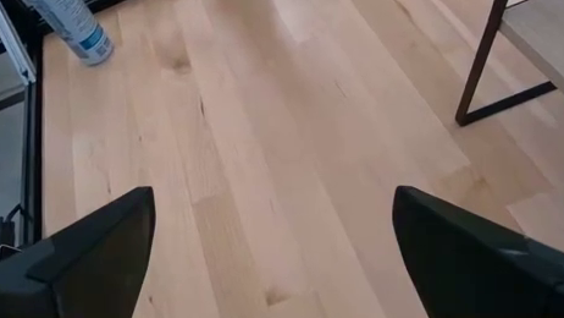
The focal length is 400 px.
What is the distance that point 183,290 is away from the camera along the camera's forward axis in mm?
395

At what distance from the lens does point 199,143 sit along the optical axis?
476mm

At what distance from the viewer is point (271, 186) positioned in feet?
1.422

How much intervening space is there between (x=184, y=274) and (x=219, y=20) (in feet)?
1.207

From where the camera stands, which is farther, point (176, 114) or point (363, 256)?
point (176, 114)

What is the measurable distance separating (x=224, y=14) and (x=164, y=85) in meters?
0.145

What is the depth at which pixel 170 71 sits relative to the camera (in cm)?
54.3

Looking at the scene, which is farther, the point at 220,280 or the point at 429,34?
the point at 429,34

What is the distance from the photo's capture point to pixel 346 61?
1.631 feet

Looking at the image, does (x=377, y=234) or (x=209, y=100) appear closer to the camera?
(x=377, y=234)

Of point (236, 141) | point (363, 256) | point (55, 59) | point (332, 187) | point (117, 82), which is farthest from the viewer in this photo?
point (55, 59)

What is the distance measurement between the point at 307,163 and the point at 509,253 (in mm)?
366

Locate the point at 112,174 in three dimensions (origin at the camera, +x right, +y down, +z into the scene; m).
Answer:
(-0.210, 0.019, 0.476)

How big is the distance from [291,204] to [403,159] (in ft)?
0.408

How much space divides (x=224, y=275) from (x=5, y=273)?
13.90 inches

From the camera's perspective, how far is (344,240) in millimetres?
395

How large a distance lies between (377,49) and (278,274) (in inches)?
11.57

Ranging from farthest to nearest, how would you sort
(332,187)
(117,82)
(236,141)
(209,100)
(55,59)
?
(55,59)
(117,82)
(209,100)
(236,141)
(332,187)

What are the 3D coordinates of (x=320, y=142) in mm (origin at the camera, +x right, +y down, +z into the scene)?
(41, -19, 449)

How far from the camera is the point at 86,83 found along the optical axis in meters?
0.565

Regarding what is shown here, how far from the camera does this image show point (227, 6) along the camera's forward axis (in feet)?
1.925

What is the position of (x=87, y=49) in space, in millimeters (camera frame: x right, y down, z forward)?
(-282, -158, 543)

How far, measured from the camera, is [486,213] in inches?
15.29
